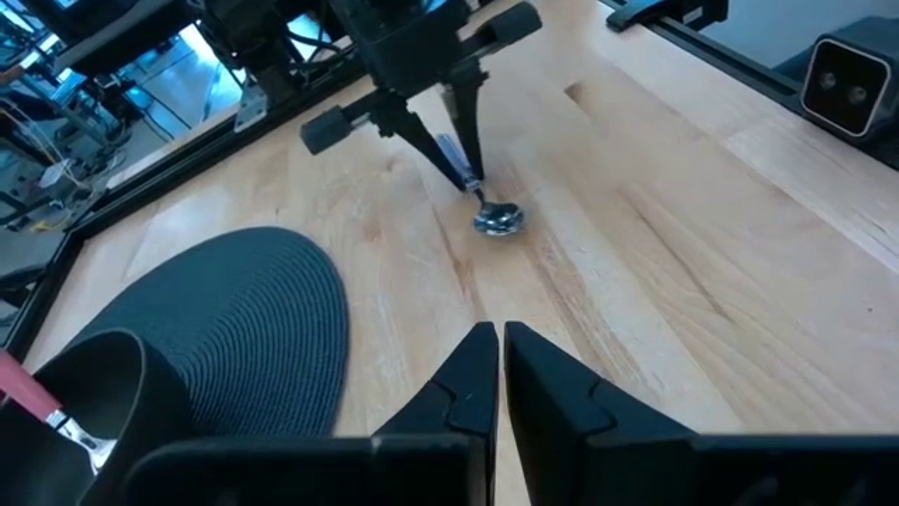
Need depth of the black bowl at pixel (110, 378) from the camera. (in m) No need to be exact. Use a full sentence. The camera's distance to the black bowl comes out to 0.31 m.
how far left-right is the black bowl relative to the hand
(in m) No need to be exact. Use a full sentence. With respect to the gripper tips, the lateral displacement of the black bowl is 0.24 m left.
From this vantage point, how far off is the pink utensil (m)? No need to be exact. Use a full sentence. The range from the camera to the pink utensil is 0.29 m.
What up/down adjustment of the end effector, in its own frame, centers it on the pink utensil (m)? No need to be exact. Use a full sentence. Viewed through the wrist-mounted camera, the pink utensil is displaced vertically from the gripper's boresight by 0.14 m down.
